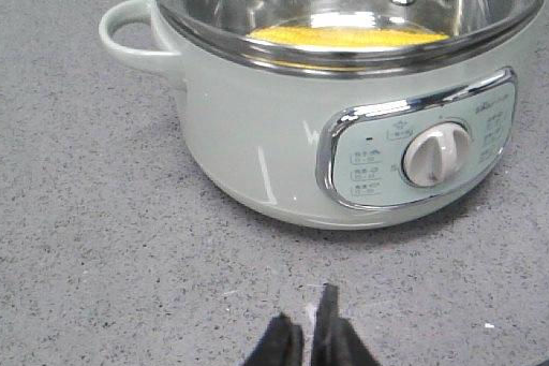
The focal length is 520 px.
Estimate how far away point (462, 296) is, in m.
0.325
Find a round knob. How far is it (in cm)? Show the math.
Location: (436, 155)
Opposite edges: (410, 181), (463, 127)
Size in pixels = √((463 − 410)² + (181 − 127)²) = 76 px
Actual size ≈ 3.9 cm
Depth = focal length × actual size / size in pixels = 520 × 3.9 / 76 = 26.7 cm
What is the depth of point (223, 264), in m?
0.346
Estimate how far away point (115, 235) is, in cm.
36.5
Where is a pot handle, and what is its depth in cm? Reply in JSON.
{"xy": [162, 63], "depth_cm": 29.3}
